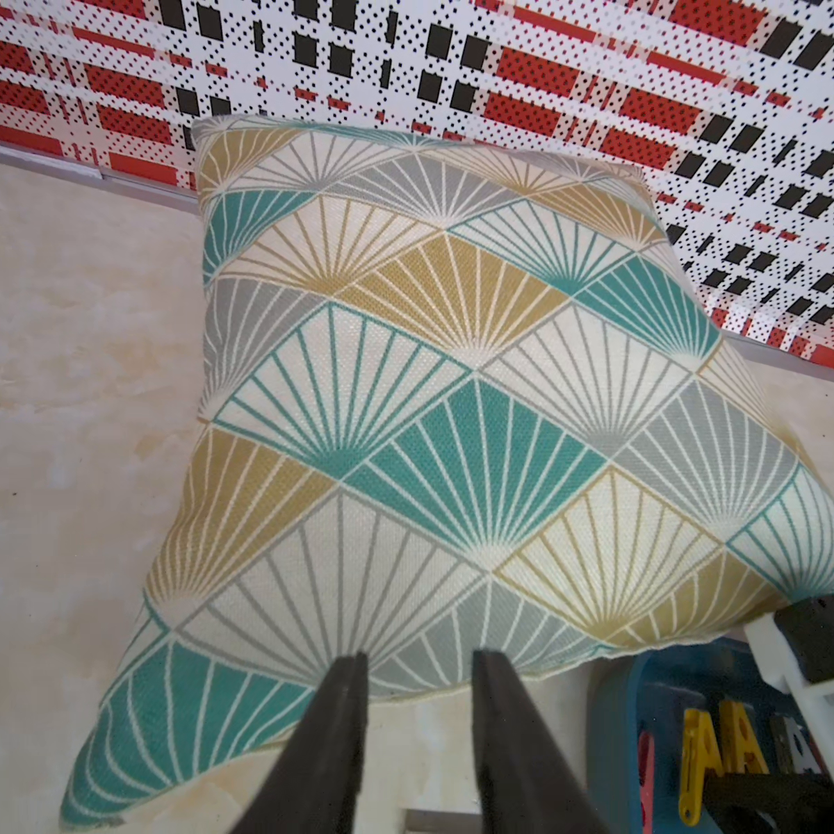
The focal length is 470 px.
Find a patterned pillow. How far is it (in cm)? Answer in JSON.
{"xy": [495, 459], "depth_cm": 20.4}
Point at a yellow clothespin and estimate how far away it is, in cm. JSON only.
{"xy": [698, 728], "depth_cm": 30.2}
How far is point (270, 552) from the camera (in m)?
0.180
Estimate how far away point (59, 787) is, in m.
0.235
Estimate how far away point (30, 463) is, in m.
0.310
